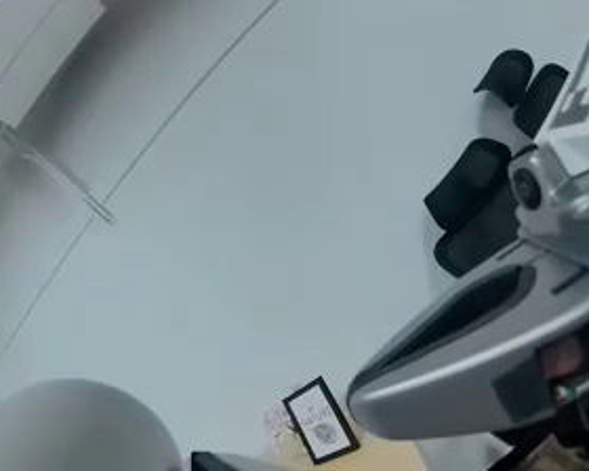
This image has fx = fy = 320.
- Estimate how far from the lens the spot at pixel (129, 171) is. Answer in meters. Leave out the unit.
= 1.367
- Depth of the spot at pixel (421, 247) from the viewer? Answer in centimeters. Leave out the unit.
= 123.0
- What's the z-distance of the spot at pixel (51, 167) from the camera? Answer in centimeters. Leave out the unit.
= 134.8
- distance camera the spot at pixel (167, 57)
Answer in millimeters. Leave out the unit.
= 1441
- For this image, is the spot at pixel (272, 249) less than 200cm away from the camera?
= yes
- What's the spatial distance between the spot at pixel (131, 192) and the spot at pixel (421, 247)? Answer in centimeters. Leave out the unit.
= 122.2
